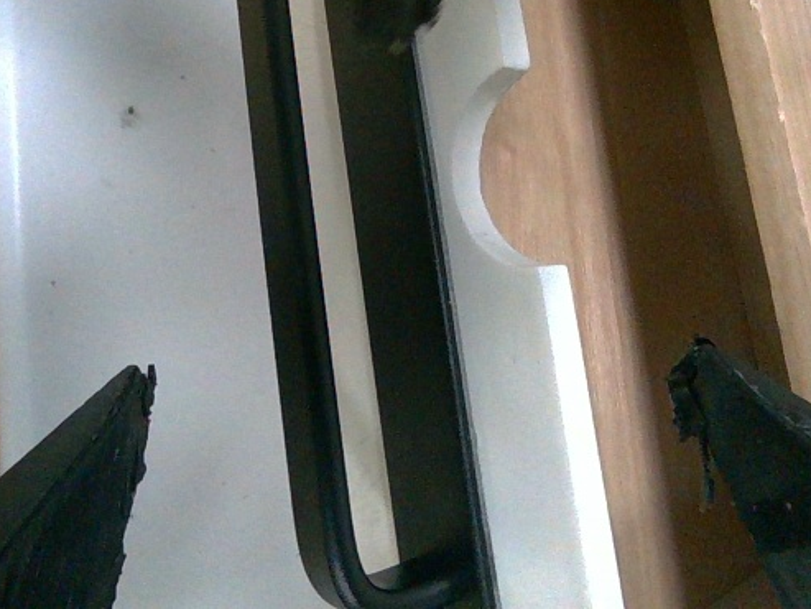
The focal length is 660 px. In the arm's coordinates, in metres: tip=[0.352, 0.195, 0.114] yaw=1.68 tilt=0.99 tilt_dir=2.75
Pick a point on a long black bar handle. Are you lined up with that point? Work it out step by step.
Long black bar handle: pixel (285, 265)
Where the gripper would land, going straight down: (54, 398)
Offset right in the image ≈ 0.004 m
Offset up in the image ≈ 0.024 m
Image right, in the arm's axes = (cos(yaw), sin(yaw)) = (cos(1.68), sin(1.68)) = (-0.109, 0.994)
Image up, in the arm's axes = (-sin(yaw), cos(yaw)) = (-0.994, -0.109)
Move = offset right × image right + offset up × image up = 0.004 × (-0.109, 0.994) + 0.024 × (-0.994, -0.109) = (-0.024, 0.001) m
Target = tip + move = (0.352, 0.195) + (-0.024, 0.001) = (0.328, 0.196) m
Length of the move = √((-0.024)² + 0.001²) = 0.024 m
Lined up (within 0.02 m)? 0.024 ≥ 0.02, so no
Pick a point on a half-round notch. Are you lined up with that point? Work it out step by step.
Half-round notch: pixel (502, 172)
Where the gripper would land, going straight down: (54, 398)
Offset right in the image ≈ 0.103 m
Offset up in the image ≈ 0.076 m
Image right, in the arm's axes = (cos(yaw), sin(yaw)) = (cos(1.68), sin(1.68)) = (-0.109, 0.994)
Image up, in the arm's axes = (-sin(yaw), cos(yaw)) = (-0.994, -0.109)
Move = offset right × image right + offset up × image up = 0.103 × (-0.109, 0.994) + 0.076 × (-0.994, -0.109) = (-0.087, 0.094) m
Target = tip + move = (0.352, 0.195) + (-0.087, 0.094) = (0.265, 0.289) m
Length of the move = √((-0.087)² + 0.094²) = 0.128 m
Lined up (within 0.02 m)? 0.128 ≥ 0.02, so no
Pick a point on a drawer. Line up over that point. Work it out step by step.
Drawer: pixel (142, 148)
Where the gripper would land, going straight down: (54, 398)
Offset right in the image ≈ 0.023 m
Offset up in the image ≈ 0.109 m
Image right, in the arm's axes = (cos(yaw), sin(yaw)) = (cos(1.68), sin(1.68)) = (-0.109, 0.994)
Image up, in the arm's axes = (-sin(yaw), cos(yaw)) = (-0.994, -0.109)
Move = offset right × image right + offset up × image up = 0.023 × (-0.109, 0.994) + 0.109 × (-0.994, -0.109) = (-0.111, 0.011) m
Target = tip + move = (0.352, 0.195) + (-0.111, 0.011) = (0.241, 0.206) m
Length of the move = √((-0.111)² + 0.011²) = 0.112 m
Lined up to begin with (within 0.02 m)? 0.112 ≥ 0.02, so no
